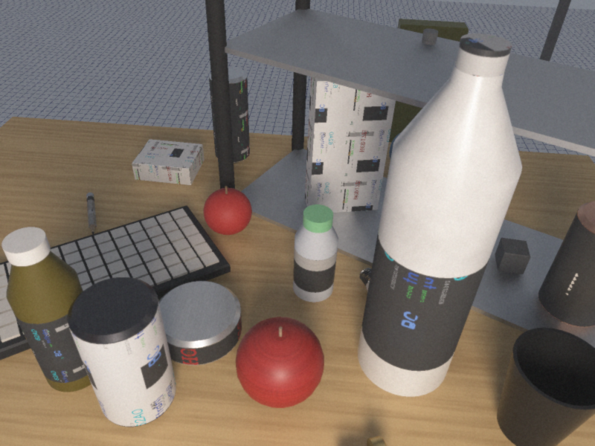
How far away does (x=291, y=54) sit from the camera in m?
0.530

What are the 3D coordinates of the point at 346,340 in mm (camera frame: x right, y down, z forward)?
(50, 119, 511)

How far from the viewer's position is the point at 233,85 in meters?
0.681

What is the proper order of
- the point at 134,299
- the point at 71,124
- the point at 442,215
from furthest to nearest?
the point at 71,124, the point at 134,299, the point at 442,215

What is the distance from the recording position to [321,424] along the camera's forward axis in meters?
0.439

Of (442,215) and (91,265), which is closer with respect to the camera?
(442,215)

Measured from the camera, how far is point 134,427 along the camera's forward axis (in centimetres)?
43.2

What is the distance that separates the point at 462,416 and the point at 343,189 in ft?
0.993

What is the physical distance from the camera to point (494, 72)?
0.298 meters

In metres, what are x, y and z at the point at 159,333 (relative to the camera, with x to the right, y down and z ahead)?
(-0.108, 0.086, 0.392)

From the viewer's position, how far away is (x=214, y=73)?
0.556 m

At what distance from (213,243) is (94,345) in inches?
9.93

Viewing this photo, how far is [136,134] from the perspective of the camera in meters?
0.819

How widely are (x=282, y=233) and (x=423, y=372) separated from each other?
10.42 inches

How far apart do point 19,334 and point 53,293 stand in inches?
5.32

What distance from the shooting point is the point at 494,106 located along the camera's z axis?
309 mm

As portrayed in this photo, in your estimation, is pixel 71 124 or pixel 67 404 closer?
pixel 67 404

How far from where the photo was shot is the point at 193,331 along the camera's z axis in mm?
469

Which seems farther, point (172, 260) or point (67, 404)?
point (172, 260)

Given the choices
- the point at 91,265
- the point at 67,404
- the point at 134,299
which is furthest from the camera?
the point at 91,265

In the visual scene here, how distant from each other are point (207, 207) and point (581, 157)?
608 millimetres

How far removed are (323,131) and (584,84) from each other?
0.881 feet

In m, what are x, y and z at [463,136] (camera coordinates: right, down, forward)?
(0.103, -0.054, 0.311)
